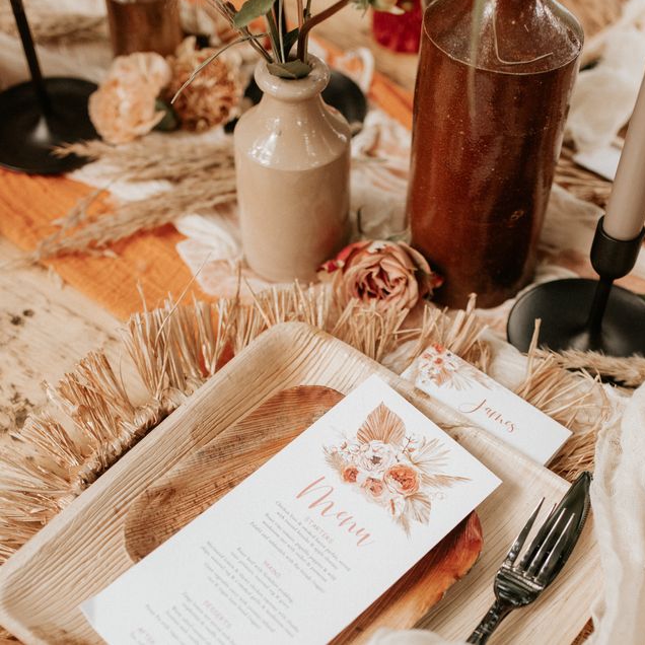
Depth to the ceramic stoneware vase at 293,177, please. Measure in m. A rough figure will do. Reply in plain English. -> Looking through the camera, the ceramic stoneware vase at 293,177 is about 0.75 m away.
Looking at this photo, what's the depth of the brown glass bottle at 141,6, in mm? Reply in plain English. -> The distance from the camera to the brown glass bottle at 141,6 is 868 mm.
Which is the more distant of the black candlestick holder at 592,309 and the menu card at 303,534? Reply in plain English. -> Between the black candlestick holder at 592,309 and the menu card at 303,534, the one lying at greater depth is the black candlestick holder.
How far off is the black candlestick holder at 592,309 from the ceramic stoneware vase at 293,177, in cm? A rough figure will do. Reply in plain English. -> The 3D distance between the ceramic stoneware vase at 293,177 and the black candlestick holder at 592,309 comes to 19 cm.
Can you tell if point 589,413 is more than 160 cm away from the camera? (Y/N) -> N
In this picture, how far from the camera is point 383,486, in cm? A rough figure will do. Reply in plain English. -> The camera sees point 383,486 at a depth of 66 cm.
